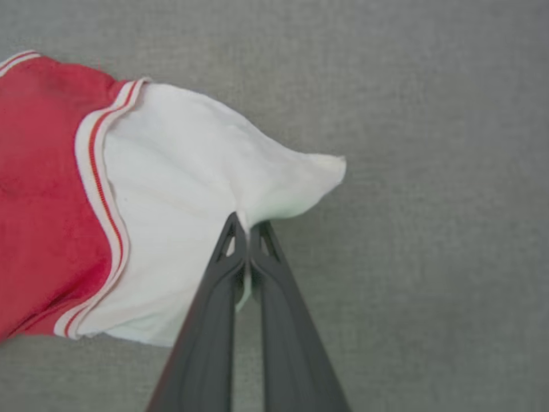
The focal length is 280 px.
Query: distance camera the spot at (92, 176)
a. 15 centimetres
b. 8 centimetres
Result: a
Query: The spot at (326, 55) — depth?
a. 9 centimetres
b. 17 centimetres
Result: b
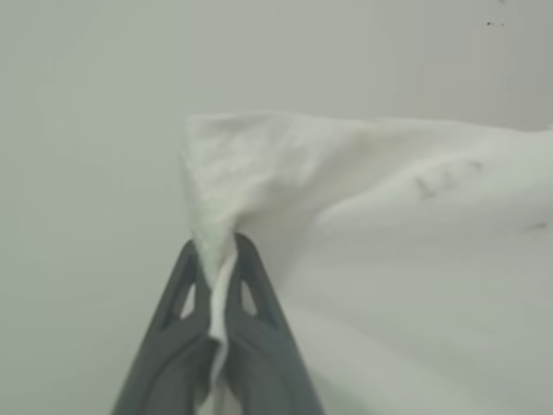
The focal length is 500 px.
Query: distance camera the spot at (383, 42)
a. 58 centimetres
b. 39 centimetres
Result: b
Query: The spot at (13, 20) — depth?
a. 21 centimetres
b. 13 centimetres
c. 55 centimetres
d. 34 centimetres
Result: d
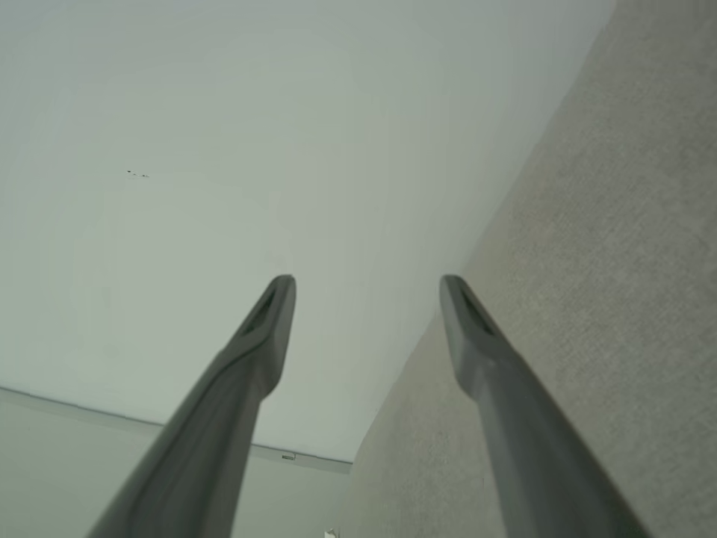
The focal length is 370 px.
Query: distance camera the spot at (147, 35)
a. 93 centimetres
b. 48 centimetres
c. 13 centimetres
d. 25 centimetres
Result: b
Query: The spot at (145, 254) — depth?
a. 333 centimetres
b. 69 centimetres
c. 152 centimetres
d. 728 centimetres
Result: b
